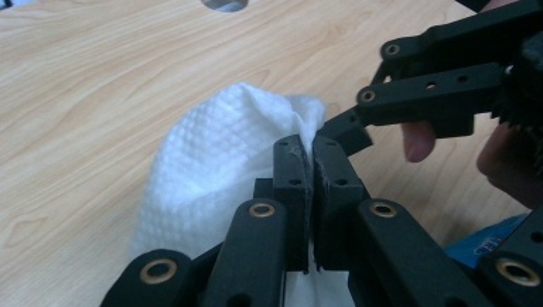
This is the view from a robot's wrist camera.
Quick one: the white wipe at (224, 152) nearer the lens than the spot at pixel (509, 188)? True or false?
True
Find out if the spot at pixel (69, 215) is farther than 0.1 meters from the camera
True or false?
True
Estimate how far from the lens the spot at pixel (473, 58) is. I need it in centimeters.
12 centimeters
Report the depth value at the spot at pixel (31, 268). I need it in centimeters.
16 centimeters
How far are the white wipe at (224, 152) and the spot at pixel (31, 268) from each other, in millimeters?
142 millimeters
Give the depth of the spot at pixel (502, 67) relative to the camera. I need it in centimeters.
11 centimeters
